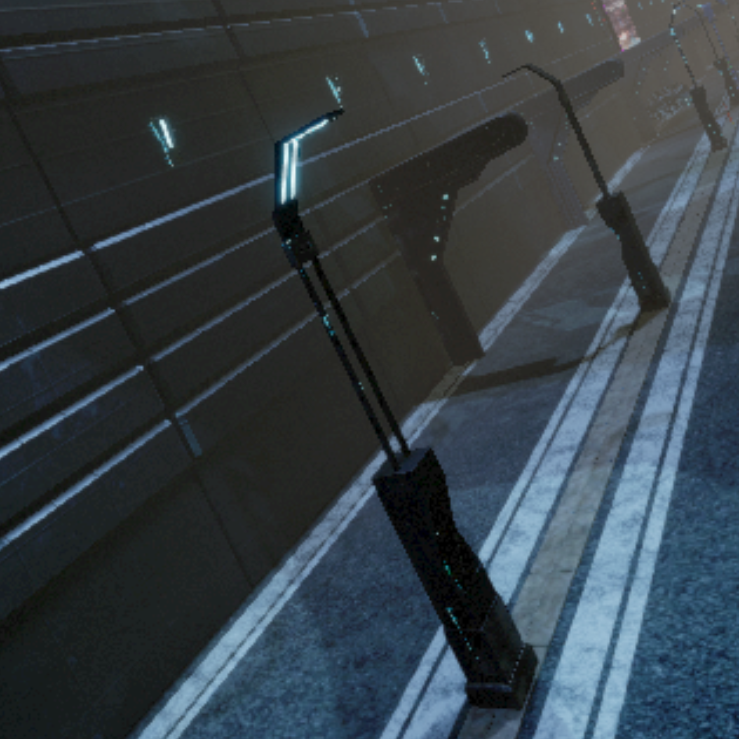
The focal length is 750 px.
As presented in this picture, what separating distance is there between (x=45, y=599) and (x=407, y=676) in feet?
14.4

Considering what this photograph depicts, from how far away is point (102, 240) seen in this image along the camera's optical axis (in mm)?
11217

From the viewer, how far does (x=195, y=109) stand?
13.5 metres

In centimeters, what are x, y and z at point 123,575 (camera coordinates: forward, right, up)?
(1001, -336, -278)

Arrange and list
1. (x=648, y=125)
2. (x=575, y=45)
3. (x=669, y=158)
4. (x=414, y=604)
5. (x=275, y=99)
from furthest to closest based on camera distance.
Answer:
1. (x=648, y=125)
2. (x=575, y=45)
3. (x=669, y=158)
4. (x=275, y=99)
5. (x=414, y=604)

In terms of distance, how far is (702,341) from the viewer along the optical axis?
550 inches

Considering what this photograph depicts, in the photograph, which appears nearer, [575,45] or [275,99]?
[275,99]

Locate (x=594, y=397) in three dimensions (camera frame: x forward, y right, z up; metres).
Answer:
(13.67, 3.71, -0.41)

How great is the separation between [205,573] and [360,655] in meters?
3.00

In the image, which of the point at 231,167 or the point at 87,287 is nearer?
the point at 87,287

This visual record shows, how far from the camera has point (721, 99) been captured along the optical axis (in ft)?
150

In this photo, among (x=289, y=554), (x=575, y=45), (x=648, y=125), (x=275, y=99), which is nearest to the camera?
(x=289, y=554)

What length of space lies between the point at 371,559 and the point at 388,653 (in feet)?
7.64

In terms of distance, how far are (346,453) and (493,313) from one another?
8.88 meters

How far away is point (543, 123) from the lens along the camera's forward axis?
27200mm

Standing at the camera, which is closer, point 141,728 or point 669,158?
point 141,728

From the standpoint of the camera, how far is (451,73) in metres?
24.2

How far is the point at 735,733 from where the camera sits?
21.5ft

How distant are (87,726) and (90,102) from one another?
907 centimetres

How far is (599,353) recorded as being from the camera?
50.9 ft

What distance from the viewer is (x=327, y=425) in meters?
14.5

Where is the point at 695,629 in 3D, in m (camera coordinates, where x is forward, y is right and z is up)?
(7.72, 2.90, -2.34)

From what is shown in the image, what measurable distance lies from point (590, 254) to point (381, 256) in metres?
8.94
